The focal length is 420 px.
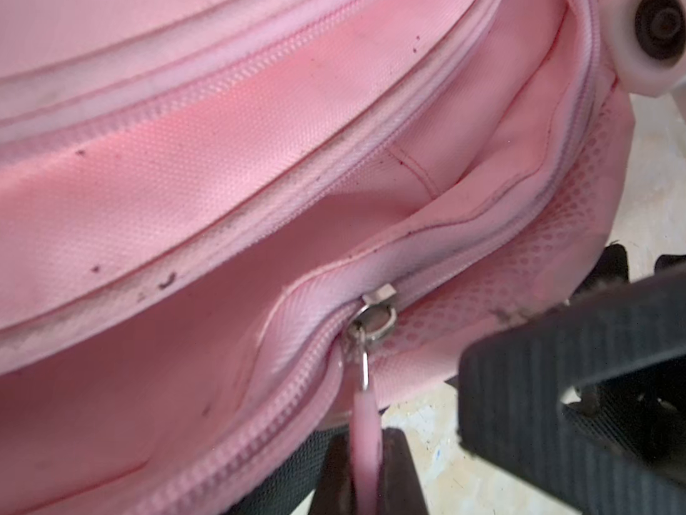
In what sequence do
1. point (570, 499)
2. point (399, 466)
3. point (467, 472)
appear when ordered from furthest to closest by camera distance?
1. point (467, 472)
2. point (399, 466)
3. point (570, 499)

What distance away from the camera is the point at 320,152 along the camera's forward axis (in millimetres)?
96

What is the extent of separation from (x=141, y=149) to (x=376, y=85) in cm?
5.7

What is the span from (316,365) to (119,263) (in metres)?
0.041

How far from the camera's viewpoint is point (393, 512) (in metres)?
0.072

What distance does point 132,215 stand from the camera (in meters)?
0.076

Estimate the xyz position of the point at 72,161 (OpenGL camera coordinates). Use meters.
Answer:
(-0.045, 0.015, -0.071)

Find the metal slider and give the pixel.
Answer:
(373, 319)

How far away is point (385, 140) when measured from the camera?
104 millimetres

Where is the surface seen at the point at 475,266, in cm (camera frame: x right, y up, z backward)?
(3.2, -0.2, -10.1)

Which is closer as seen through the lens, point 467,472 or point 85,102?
point 85,102

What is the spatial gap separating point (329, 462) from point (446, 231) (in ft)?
0.167

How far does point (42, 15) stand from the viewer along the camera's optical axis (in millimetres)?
67

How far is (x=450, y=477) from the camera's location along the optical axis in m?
0.199

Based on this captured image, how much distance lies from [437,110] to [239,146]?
5.8cm

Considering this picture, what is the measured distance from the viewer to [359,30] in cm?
10.0

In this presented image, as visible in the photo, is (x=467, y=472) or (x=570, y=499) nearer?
(x=570, y=499)

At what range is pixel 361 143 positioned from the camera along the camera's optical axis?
101mm
